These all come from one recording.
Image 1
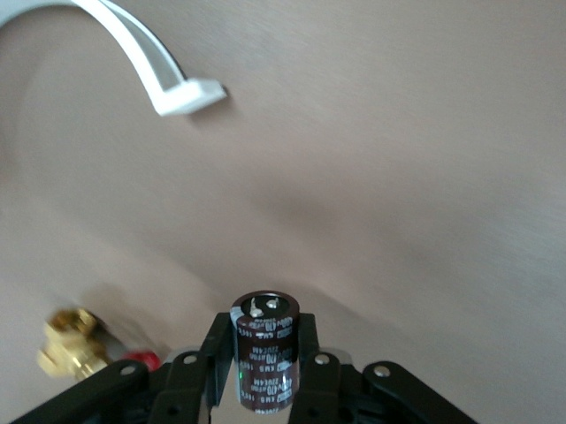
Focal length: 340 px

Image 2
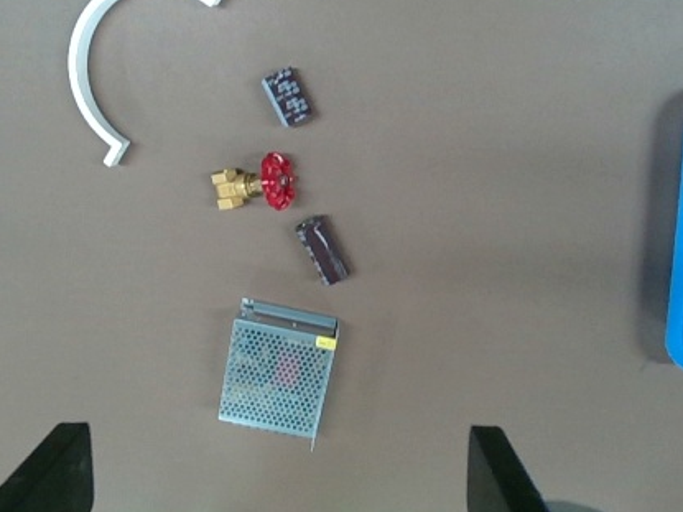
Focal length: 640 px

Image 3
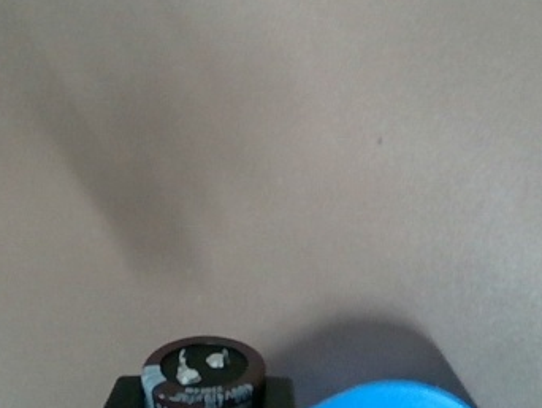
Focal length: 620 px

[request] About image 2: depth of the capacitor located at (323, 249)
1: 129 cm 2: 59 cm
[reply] 2
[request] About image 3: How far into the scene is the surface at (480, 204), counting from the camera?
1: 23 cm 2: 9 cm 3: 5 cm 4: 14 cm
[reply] 1
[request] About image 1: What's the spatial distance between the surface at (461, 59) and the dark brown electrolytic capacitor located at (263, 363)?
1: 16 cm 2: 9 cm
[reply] 1
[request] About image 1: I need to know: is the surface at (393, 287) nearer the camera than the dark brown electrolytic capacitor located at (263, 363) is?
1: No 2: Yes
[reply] 1
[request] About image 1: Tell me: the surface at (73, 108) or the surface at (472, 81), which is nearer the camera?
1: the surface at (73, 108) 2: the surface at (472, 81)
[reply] 2
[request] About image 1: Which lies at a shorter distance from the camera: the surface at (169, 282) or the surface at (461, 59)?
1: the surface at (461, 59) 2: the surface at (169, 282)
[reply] 1
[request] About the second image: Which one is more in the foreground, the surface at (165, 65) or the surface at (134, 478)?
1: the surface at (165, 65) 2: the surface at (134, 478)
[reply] 1
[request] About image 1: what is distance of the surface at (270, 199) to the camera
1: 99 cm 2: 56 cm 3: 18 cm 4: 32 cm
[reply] 3
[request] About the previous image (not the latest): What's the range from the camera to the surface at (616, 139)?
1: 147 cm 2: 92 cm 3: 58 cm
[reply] 3
